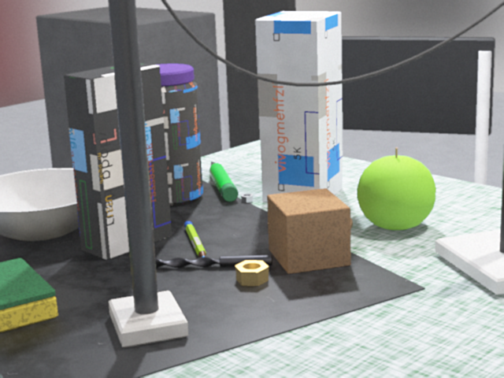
Estimate how far from the lens the point at (294, 131) is. ~98.3 cm
For this image, determine the depth of the box at (309, 230). ~80.8 cm
Please determine how far apart the point at (210, 138) and the box at (309, 230) are. ~174.9 cm
what depth is the pencil at (194, 239) at ~88.8 cm
Report the depth value at the marker at (223, 182). ~103.8 cm
What's the distance from my viewpoint to the point at (210, 138)? ~254.1 cm
